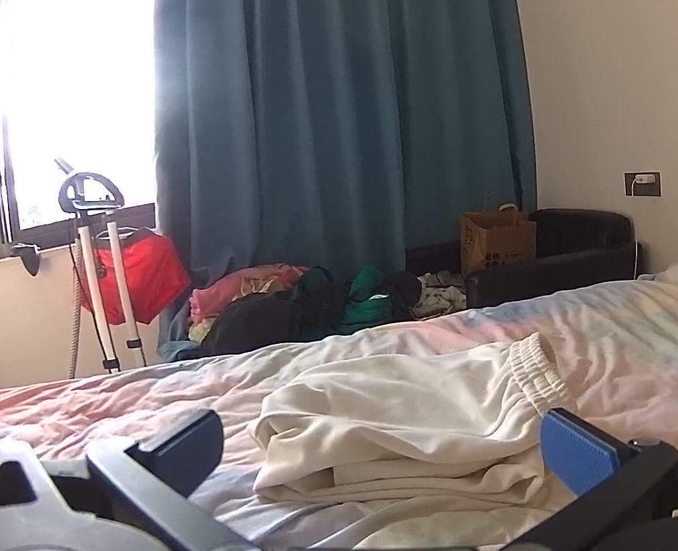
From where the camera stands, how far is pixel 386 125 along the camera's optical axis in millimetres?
1938

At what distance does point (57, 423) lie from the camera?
67.8cm

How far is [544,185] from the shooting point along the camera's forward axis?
82.98 inches

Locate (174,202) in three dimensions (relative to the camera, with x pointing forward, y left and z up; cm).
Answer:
(177.2, 61.3, 27.4)

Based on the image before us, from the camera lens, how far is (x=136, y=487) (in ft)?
0.238

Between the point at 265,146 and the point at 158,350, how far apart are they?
85.5 cm

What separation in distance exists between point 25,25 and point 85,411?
1.975 m

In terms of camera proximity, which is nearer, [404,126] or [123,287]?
[123,287]

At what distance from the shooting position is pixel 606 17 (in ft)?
4.914

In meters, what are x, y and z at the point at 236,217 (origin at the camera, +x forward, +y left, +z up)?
(1.829, 0.385, 0.218)

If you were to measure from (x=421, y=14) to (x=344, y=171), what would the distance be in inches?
31.17

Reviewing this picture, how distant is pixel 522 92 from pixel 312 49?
0.971m

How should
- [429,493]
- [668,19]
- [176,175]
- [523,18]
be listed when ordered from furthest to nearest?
[523,18] > [176,175] > [668,19] > [429,493]

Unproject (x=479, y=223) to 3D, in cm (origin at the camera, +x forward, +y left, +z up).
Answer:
(188.0, -54.3, 20.6)

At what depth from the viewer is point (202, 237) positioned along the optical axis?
1796 millimetres

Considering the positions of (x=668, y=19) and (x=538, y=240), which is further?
(x=538, y=240)

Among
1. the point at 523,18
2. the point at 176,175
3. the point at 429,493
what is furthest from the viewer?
the point at 523,18

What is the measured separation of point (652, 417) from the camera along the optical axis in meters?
0.514

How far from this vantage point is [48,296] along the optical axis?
5.832 feet

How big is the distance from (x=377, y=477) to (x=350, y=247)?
1.544m

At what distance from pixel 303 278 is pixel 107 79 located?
1.214 m

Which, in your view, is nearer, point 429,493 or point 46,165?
point 429,493

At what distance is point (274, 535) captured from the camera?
41.5 cm
